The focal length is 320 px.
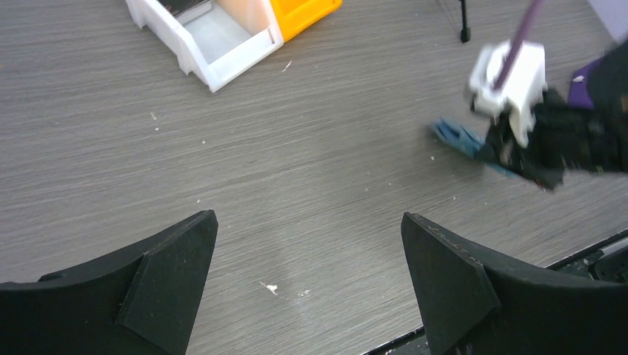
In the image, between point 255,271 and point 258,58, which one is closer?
point 255,271

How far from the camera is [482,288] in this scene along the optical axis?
79 millimetres

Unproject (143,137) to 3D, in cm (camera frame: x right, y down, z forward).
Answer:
(-19.9, -4.8, 37.1)

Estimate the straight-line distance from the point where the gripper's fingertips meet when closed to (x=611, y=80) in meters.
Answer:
0.203

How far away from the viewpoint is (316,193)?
39.5 centimetres

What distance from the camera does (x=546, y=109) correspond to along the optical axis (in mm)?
275

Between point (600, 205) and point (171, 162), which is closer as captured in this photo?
point (171, 162)

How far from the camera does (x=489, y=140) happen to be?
0.977 ft

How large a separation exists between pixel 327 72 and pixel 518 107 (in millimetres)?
272

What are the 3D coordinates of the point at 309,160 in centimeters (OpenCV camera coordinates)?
(-0.6, -2.2, 40.7)

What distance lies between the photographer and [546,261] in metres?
0.437

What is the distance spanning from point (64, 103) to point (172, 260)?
1.220ft

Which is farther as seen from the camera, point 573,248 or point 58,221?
point 573,248

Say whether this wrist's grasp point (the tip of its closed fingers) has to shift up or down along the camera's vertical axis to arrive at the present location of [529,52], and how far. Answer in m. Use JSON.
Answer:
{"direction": "up", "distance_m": 0.115}

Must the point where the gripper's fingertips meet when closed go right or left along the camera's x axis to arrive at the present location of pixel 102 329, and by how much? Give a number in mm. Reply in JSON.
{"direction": "left", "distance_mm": 43}

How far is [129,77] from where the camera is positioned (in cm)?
39.0

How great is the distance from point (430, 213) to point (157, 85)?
38.4 centimetres

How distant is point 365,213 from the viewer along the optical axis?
40.1cm

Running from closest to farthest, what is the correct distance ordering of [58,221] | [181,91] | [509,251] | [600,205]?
1. [58,221]
2. [181,91]
3. [509,251]
4. [600,205]

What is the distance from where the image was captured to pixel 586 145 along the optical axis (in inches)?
9.94

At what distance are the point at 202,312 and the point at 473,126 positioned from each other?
17.53 inches

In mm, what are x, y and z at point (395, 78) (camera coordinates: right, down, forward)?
(122, -151, 479)

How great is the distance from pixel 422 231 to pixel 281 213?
0.270 metres

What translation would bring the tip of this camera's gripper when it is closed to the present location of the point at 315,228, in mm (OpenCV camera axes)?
(5, 41, 232)

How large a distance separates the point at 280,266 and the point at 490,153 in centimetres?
26.7

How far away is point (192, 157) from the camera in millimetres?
376

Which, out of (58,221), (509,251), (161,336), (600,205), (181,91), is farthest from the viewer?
(600,205)
